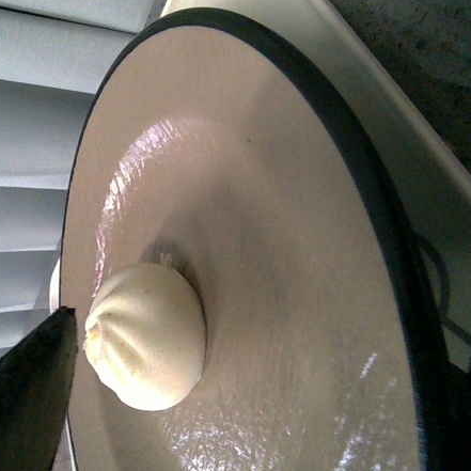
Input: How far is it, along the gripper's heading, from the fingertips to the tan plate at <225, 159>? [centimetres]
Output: 5.3 cm.
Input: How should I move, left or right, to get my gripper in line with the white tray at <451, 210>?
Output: Right.
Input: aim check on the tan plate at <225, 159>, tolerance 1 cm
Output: No.
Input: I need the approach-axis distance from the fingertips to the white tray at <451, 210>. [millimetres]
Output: 14 mm.
